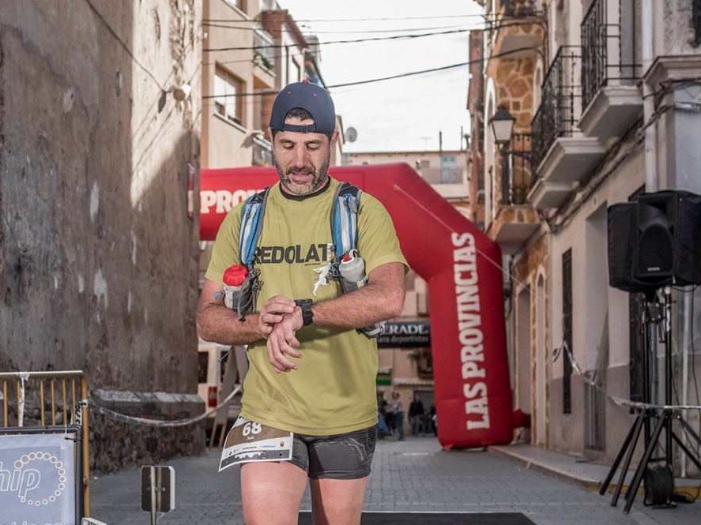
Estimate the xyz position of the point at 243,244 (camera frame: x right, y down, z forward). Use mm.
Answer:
(-334, -56, 4127)

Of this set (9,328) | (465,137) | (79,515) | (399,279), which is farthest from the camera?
(465,137)

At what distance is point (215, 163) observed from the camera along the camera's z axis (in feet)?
114

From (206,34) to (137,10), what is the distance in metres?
10.5

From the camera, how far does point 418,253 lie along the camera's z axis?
2167 centimetres

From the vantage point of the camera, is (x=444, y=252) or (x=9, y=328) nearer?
(x=9, y=328)

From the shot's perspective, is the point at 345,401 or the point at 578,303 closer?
the point at 345,401

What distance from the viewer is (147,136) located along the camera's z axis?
1892cm

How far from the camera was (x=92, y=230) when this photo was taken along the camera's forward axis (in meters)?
15.5

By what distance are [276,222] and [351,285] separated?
0.34 m

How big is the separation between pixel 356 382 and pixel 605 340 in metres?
15.8

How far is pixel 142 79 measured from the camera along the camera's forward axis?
18631 mm

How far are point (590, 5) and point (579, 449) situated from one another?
667 cm

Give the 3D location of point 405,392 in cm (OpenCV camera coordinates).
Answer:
(272, 656, 6624)

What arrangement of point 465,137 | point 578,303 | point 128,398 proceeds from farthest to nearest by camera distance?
1. point 465,137
2. point 578,303
3. point 128,398

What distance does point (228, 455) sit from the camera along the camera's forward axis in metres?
3.99

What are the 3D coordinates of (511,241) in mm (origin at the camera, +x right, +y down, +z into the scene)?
(3482, -433, 28871)

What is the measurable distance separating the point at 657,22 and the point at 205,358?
21.8 metres

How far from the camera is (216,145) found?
3487 cm

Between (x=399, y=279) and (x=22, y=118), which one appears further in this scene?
(x=22, y=118)

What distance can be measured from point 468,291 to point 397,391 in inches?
1678

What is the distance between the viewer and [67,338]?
46.9 ft

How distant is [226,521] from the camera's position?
10472mm
